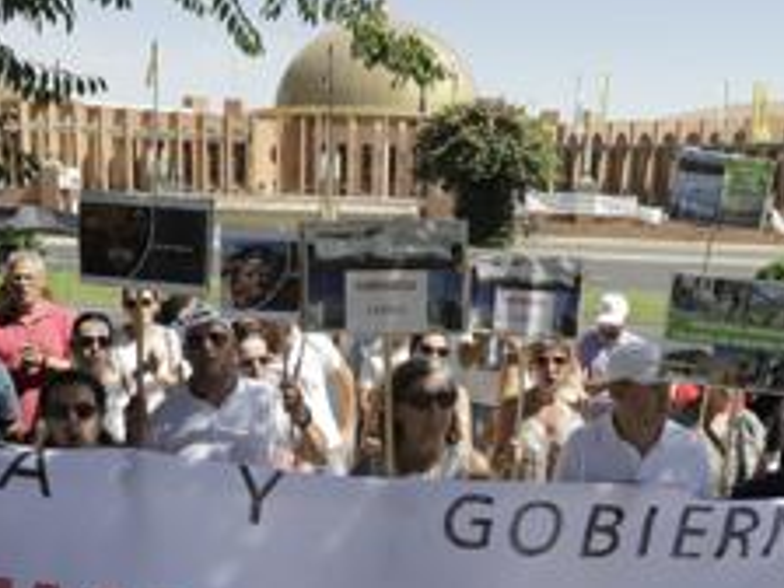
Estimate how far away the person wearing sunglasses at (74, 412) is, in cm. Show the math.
Edge pixels: (33, 437), (114, 438)
Actual span ≈ 26.2 cm
Span in pixels = sqrt((114 - 33)^2 + (438 - 437)^2) = 81 px
Focal length ≈ 1120 px
Depth = focal length * actual span / span in pixels = 1120 * 26.2 / 81 = 362.3 cm
